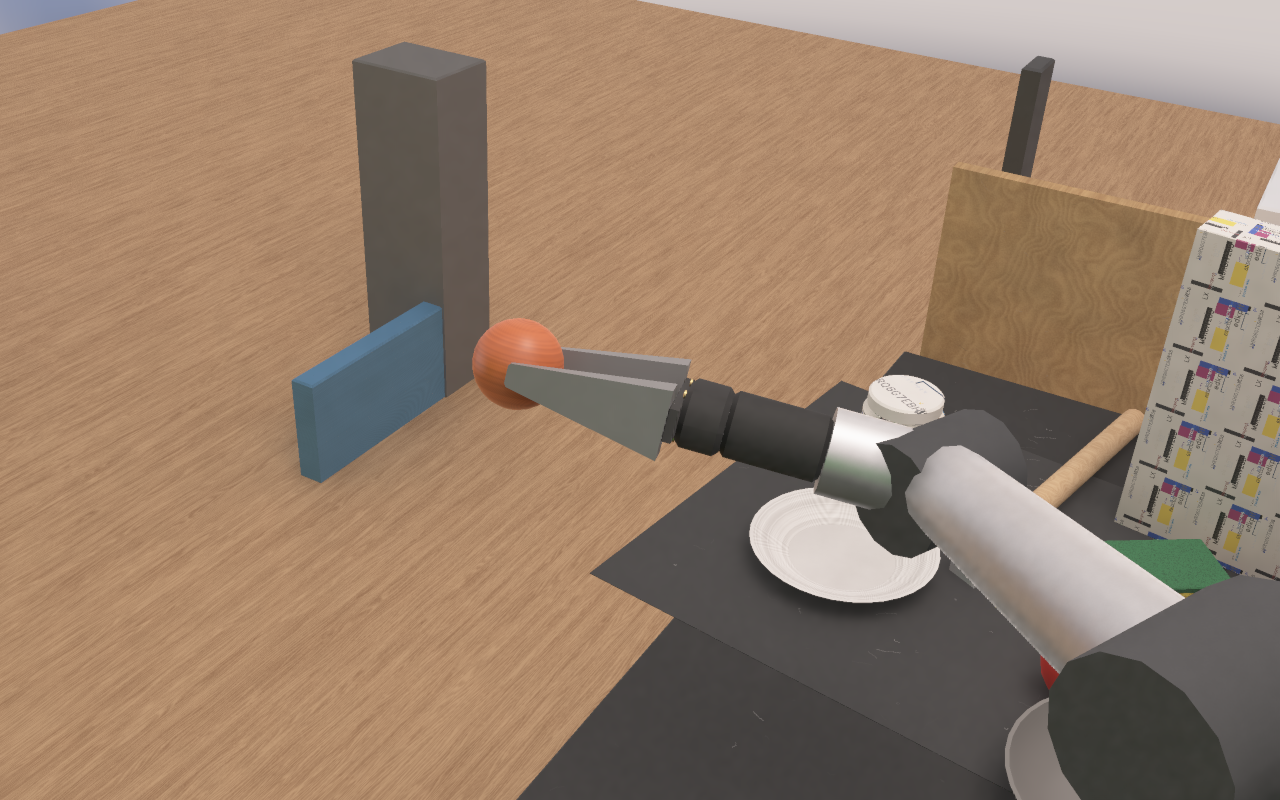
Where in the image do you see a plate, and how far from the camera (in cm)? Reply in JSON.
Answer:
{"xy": [833, 551], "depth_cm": 114.5}

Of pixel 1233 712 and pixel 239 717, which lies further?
pixel 239 717

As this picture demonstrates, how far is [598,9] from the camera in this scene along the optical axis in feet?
19.414

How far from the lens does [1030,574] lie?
55.7 centimetres

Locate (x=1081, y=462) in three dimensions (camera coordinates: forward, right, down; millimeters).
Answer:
(1247, 417, 59)

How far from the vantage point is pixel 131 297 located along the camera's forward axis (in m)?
3.322

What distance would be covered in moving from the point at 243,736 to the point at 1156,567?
1.481 metres

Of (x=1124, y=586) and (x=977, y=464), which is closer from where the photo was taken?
(x=1124, y=586)

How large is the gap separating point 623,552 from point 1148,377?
26.83 inches

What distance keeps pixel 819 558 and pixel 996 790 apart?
269mm

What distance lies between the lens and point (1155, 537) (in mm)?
1188

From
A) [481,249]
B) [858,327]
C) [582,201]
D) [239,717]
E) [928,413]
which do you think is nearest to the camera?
[928,413]

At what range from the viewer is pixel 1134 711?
42.3cm

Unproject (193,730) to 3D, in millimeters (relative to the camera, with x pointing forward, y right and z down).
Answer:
(2075, -702, 520)

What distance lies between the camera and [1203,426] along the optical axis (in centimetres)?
112.0

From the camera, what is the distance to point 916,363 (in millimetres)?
1454

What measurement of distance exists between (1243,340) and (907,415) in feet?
0.919

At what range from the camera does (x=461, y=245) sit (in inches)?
111.92
